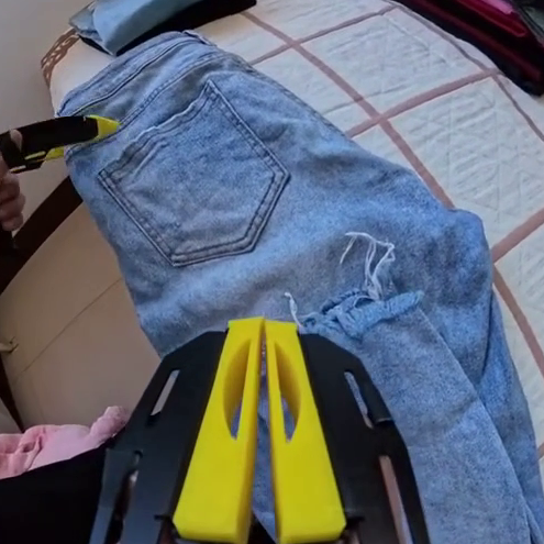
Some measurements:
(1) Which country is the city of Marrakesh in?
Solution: Marrakesh is in Morocco.
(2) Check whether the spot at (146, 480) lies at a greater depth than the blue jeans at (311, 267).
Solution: no
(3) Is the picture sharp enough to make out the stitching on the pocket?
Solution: Yes, the pocket's stitching can be made out, though the image is a little soft.
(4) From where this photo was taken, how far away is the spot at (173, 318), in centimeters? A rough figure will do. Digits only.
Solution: 35
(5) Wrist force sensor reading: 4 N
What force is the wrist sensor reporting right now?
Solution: The wrist sensor is reporting a force of 4 N.
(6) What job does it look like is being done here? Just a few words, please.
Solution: Folding or arranging jeans
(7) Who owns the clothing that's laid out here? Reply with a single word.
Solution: Unknown
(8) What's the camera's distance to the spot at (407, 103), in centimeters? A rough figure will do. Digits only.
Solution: 42
